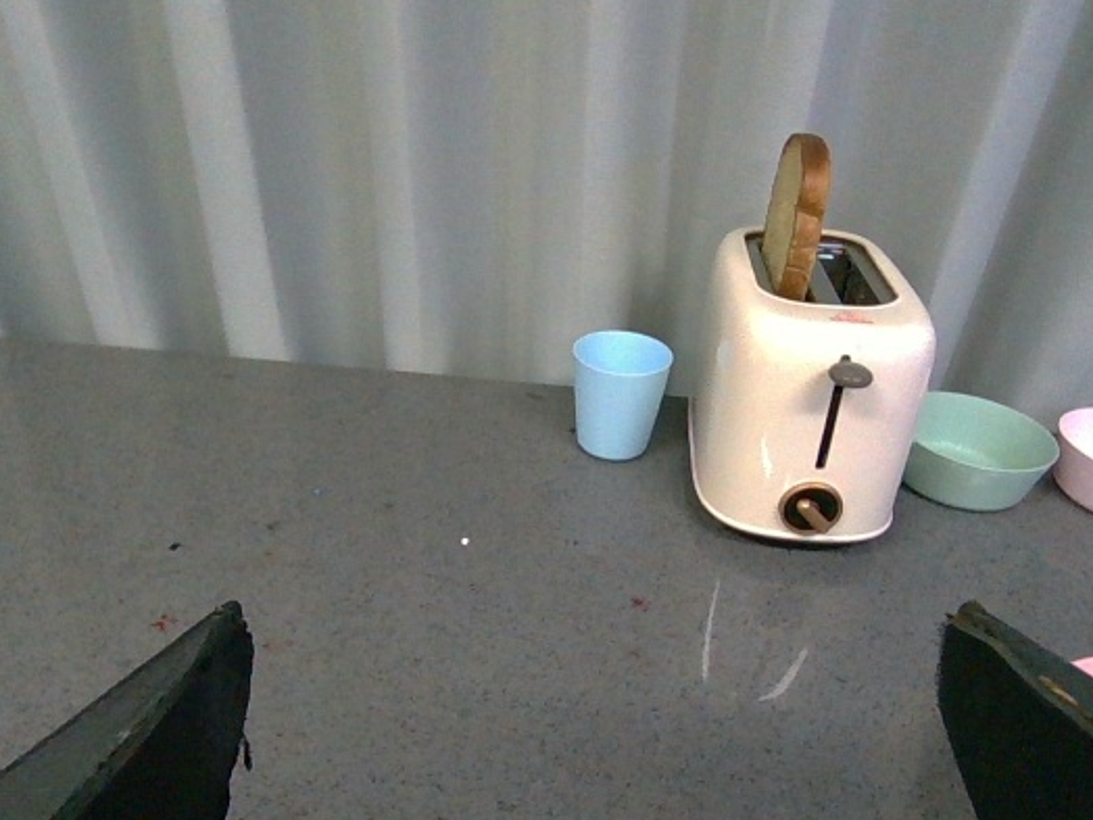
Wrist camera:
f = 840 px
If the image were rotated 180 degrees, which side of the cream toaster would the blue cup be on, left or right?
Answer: right
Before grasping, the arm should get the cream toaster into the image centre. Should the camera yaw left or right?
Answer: right
